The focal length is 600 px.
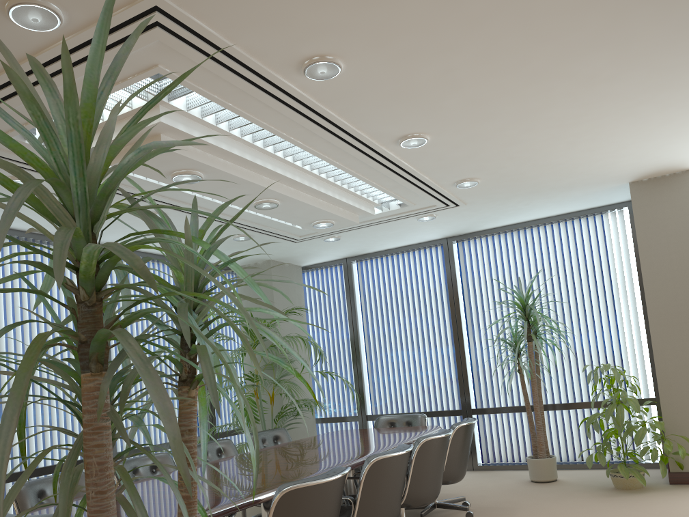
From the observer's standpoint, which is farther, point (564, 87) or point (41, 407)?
point (41, 407)

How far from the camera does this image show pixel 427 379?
8.06 metres

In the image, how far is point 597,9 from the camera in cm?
314

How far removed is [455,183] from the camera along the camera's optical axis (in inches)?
225

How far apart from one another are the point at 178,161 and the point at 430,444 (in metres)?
2.67

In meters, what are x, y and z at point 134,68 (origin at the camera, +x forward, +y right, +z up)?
(3.23, -1.08, 0.97)

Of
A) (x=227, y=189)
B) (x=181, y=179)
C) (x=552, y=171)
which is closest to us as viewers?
(x=181, y=179)

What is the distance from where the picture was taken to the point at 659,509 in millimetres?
4862

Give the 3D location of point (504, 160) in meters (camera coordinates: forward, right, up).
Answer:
(5.22, 1.36, 0.82)

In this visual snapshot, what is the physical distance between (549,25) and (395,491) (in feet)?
9.26

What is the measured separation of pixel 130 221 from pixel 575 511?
4.88 m

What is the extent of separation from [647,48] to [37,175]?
13.5ft

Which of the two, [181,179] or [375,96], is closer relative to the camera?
[375,96]

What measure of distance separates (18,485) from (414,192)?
17.0ft

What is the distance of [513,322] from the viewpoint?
758 centimetres

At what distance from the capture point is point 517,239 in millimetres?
7688

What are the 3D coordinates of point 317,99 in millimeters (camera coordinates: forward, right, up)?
(3775, -162, 958)

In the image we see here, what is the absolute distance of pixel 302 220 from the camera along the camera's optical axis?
5.78 meters

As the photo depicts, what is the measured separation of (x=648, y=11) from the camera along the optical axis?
3203 mm

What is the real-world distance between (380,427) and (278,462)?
2.45 meters

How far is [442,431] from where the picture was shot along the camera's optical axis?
462 cm

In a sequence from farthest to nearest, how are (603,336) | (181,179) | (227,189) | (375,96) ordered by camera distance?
1. (603,336)
2. (227,189)
3. (181,179)
4. (375,96)

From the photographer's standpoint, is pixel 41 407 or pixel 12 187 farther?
pixel 41 407
